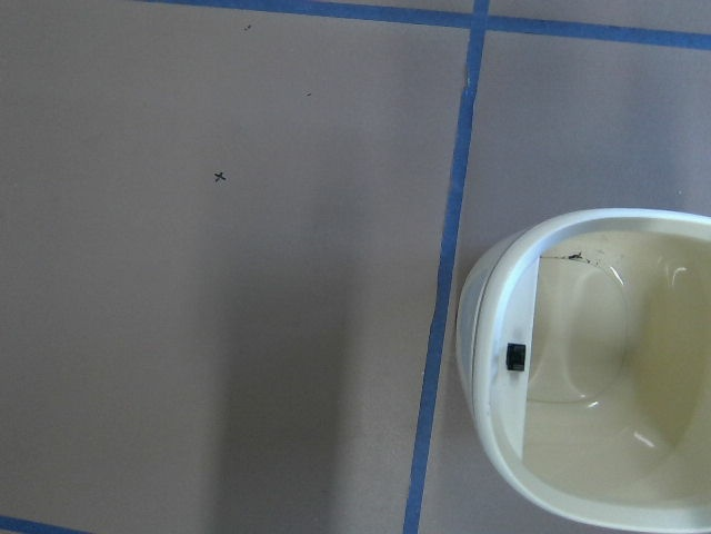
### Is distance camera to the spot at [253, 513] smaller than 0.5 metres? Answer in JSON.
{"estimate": true}

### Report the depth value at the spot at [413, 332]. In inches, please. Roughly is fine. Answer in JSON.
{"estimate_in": 14}

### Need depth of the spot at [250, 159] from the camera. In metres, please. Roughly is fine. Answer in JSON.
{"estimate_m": 0.36}

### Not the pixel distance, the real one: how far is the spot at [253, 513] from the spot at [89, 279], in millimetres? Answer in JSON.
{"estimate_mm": 206}

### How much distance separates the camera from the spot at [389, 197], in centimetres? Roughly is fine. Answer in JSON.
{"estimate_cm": 36}

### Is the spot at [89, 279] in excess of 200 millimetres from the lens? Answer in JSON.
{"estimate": true}

